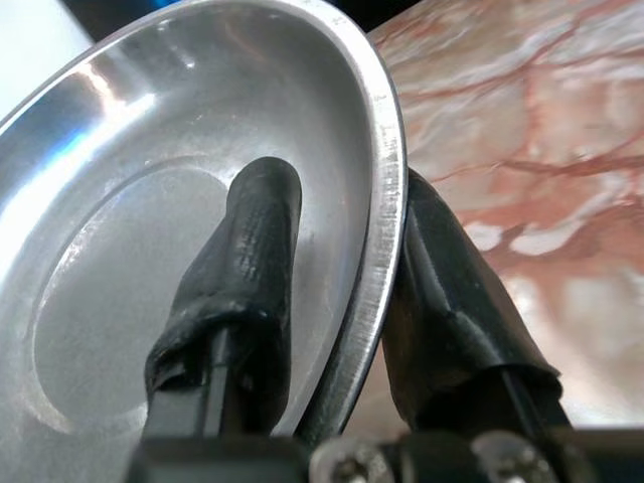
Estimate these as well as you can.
Looking at this photo, what's the depth of pixel (x=271, y=247)? Tell me briefly.
64 millimeters.
What's the distance to pixel (x=130, y=141) from the camera position? Answer in a sentence.
I'd say 177 millimeters.
Tell me how much more distant pixel (x=42, y=150) is than pixel (x=319, y=375). Tell me briefly.
Around 114 millimeters deeper.
